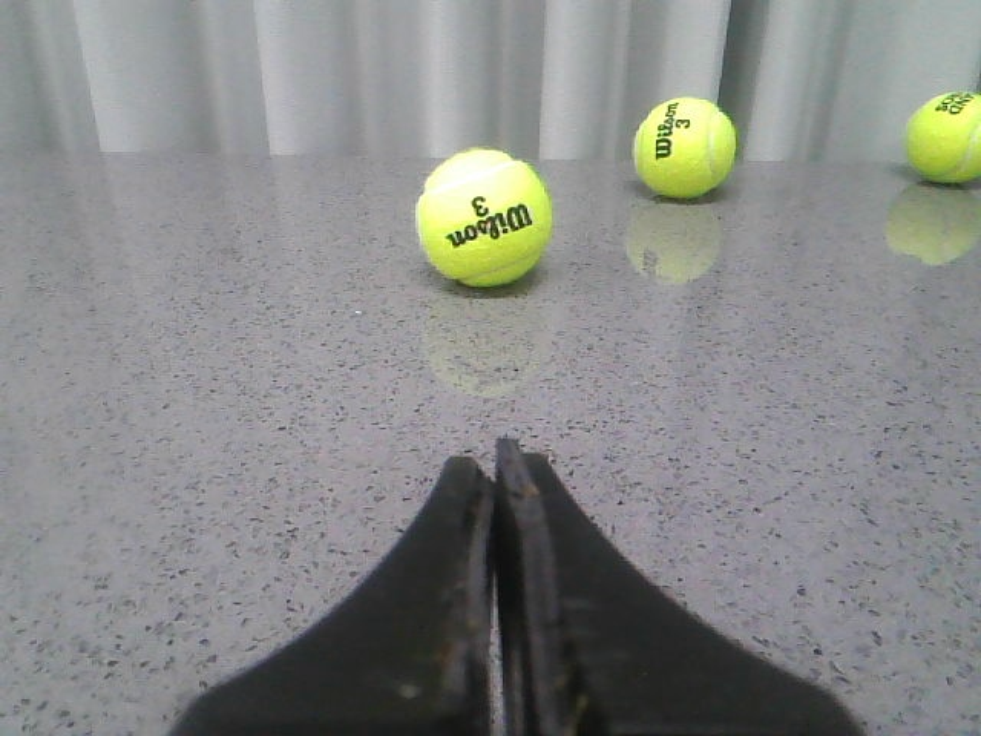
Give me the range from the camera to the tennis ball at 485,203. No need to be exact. 14 inches, roughly.
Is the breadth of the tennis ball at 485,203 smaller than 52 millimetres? Nope.
